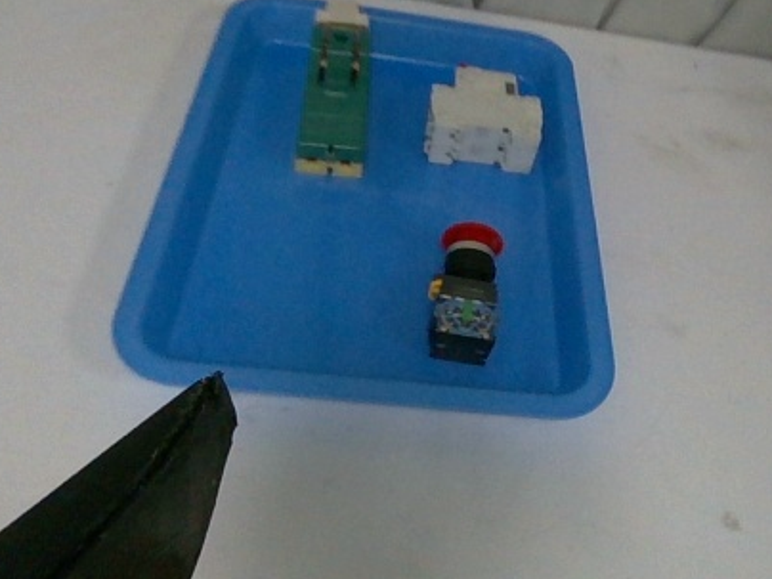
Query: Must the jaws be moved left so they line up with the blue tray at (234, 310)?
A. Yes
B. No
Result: A
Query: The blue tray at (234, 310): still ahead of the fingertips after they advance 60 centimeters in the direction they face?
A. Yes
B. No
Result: B
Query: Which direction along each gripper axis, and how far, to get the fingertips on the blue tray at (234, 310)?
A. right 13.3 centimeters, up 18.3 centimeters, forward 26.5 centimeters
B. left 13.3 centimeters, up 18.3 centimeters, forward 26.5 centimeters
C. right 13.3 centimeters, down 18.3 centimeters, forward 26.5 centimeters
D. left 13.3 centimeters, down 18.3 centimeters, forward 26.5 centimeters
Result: D
